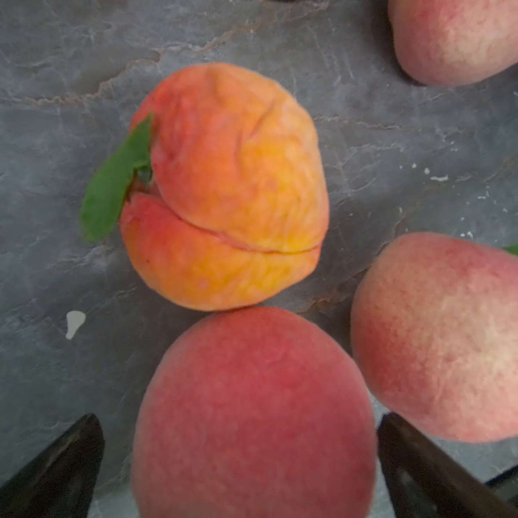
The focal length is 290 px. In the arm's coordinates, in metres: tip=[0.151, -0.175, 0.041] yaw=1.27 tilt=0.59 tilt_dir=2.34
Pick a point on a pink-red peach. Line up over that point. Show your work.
Pink-red peach: at (256, 434)
Going straight down, the gripper lands at: (238, 425)
Error right in the picture ≈ -0.006 m (as if seen from straight overhead; perspective puts the point's pixel right of the landing spot)
Error up in the picture ≈ 0.014 m (as if seen from straight overhead; perspective puts the point's pixel below the landing spot)
Picture right, in the arm's axes = (cos(yaw), sin(yaw)) = (cos(1.27), sin(1.27)) = (0.296, 0.955)
Picture up, in the arm's axes = (-sin(yaw), cos(yaw)) = (-0.955, 0.296)
Move = error right · picture right + error up · picture up = -0.006 · (0.296, 0.955) + 0.014 · (-0.955, 0.296) = (-0.015, -0.002) m
Goal = tip + move = (0.151, -0.175) + (-0.015, -0.002) = (0.136, -0.177) m
Distance to move = √((-0.015)² + (-0.002)²) = 0.015 m
Lined up to begin with (within 0.02 m)? 0.015 < 0.02, so yes
